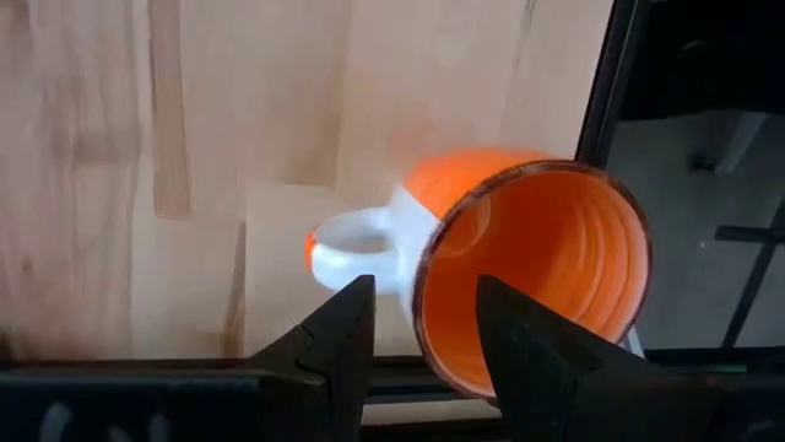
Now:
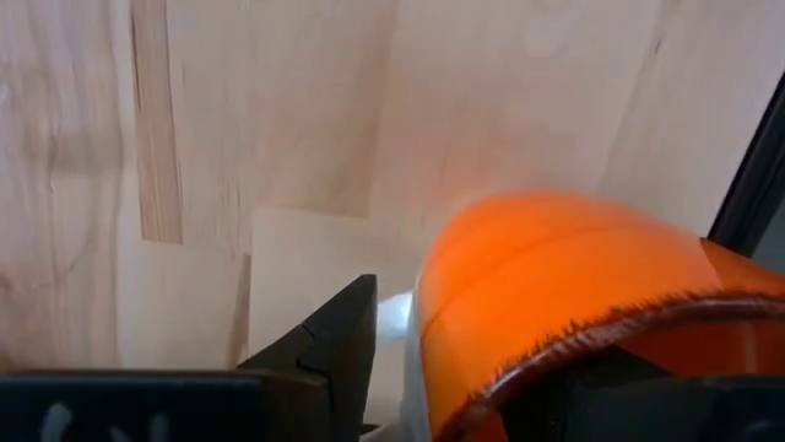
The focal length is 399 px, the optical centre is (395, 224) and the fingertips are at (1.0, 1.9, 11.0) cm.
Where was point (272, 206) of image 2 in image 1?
[262, 181]
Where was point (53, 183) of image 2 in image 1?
[77, 173]
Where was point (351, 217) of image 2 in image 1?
[322, 186]
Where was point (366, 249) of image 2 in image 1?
[335, 211]
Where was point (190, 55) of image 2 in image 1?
[198, 70]
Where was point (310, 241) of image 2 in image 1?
[293, 207]
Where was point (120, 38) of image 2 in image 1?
[141, 58]
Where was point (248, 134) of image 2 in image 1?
[243, 127]
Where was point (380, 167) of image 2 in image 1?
[343, 148]
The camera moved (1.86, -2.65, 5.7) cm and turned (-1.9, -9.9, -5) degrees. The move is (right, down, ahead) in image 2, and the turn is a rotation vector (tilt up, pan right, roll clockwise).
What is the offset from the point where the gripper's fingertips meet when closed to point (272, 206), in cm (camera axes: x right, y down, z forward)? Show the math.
In image 1: (262, 181)
Lens distortion: small
With the camera's turn undone = (262, 181) rotated by (1.9, 9.9, 5) degrees = (339, 161)
Shift in x = 339 − 272 = 67 px
Pixels from centre = 339 − 395 = -56 px
Depth = (focal length × move right − pixels from centre × move ahead) / shift = (399 × 1.86 − (-56) × 5.7) / 67 = (742.14 − (-319.2)) / 67 = 1061.34 / 67 = 15.8 cm
Right of the camera = (x − centre x) × depth / focal length = (272 − 395) × 15.8 / 399 = -4.9 cm
Down from the camera = (y − centre y) × depth / focal length = (206 − 224) × 15.8 / 399 = -0.7 cm
Offset = (right, down, depth) − fingertips = (-4.9, -0.7, 15.8) − (1.0, 1.9, 11.0) = (-5.9, -2.6, 4.8) cm
Between the fingers? no
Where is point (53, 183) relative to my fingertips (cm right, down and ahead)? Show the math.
In image 1: (77, 173)
Lens distortion: small
With the camera's turn undone = (77, 173) rotated by (1.9, 9.9, 5) degrees = (181, 144)
Shift in x = 181 − 53 = 128 px
Pixels from centre = 181 − 395 = -214 px
Depth = (focal length × move right − pixels from centre × move ahead) / shift = (399 × 1.86 − (-214) × 5.7) / 128 = (742.14 − (-1219.8)) / 128 = 1961.94 / 128 = 15.3 cm
Right of the camera ≈ -13.3 cm
Down from the camera ≈ -1.6 cm
Offset = (right, down, depth) − fingertips = (-13.3, -1.6, 15.3) − (1.0, 1.9, 11.0) = (-14.3, -3.5, 4.3) cm
Between the fingers? no
